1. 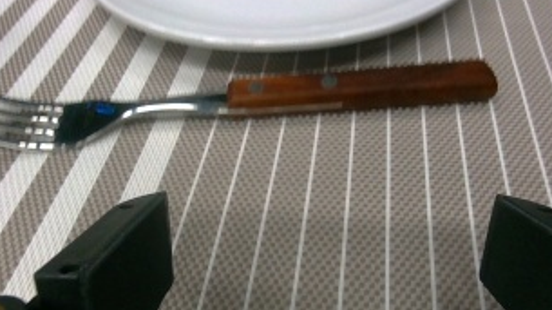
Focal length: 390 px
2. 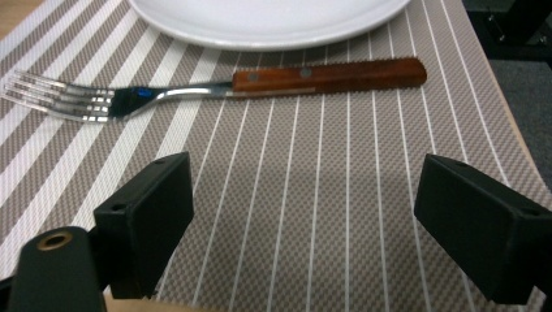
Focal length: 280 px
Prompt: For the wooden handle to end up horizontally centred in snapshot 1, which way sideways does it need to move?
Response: Left

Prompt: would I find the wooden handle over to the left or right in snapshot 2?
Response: Right

